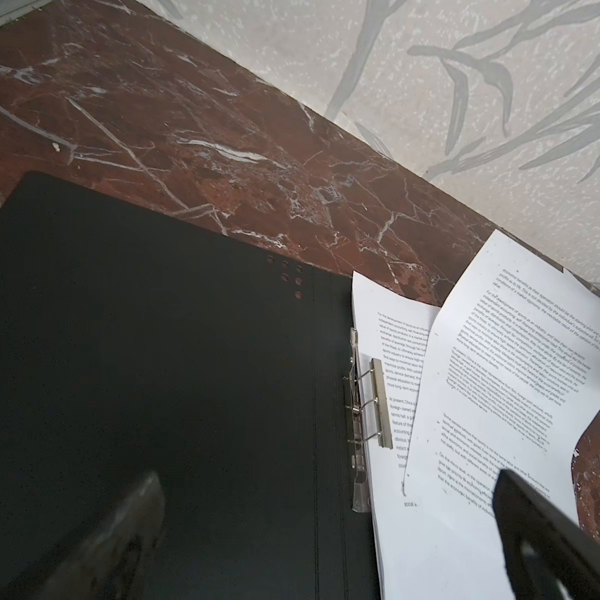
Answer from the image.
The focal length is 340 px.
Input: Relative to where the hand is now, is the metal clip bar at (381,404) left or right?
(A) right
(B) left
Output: (A) right
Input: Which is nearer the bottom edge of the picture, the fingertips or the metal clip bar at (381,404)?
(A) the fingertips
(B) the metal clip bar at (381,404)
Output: (A) the fingertips
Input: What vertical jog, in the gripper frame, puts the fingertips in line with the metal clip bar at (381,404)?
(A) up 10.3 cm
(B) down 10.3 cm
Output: (B) down 10.3 cm
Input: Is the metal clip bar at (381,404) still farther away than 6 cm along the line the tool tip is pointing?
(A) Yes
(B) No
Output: (A) Yes
